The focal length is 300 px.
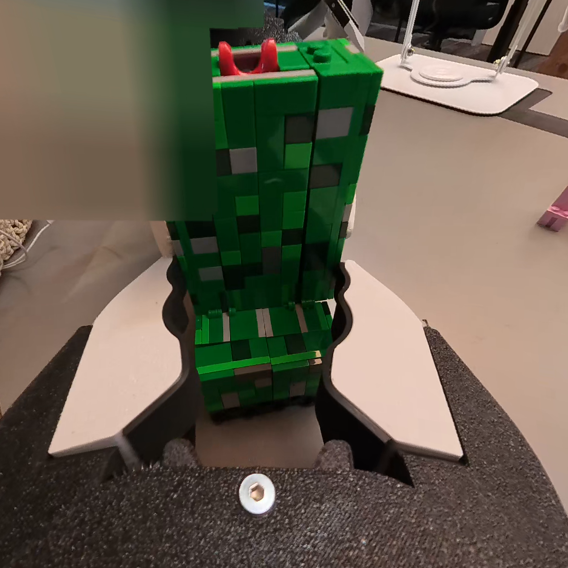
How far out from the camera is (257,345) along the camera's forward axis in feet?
0.45

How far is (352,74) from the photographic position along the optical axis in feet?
0.26

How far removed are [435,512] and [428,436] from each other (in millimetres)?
16

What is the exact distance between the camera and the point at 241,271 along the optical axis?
126mm

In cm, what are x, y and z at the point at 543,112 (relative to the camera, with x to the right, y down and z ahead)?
(32.1, -21.4, 41.1)

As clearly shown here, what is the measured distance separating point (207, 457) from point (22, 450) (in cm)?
11.0

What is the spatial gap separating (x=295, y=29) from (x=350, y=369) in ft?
2.32

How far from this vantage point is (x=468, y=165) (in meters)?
0.33

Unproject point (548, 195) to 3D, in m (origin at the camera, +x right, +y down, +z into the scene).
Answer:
(0.237, -0.080, 0.299)

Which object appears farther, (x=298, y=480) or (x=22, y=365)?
(x=22, y=365)

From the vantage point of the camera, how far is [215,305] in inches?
5.51

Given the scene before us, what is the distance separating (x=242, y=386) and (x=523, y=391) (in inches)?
6.13

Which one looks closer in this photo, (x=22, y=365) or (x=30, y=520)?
(x=30, y=520)

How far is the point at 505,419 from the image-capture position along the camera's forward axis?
0.07 m

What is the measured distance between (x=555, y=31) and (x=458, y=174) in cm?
364.0

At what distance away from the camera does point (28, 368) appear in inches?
6.79

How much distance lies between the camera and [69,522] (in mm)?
43

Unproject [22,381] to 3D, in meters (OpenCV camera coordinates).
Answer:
(-0.156, 0.059, 0.167)

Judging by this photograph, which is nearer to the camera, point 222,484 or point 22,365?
point 222,484

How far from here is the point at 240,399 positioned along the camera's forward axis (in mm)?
146
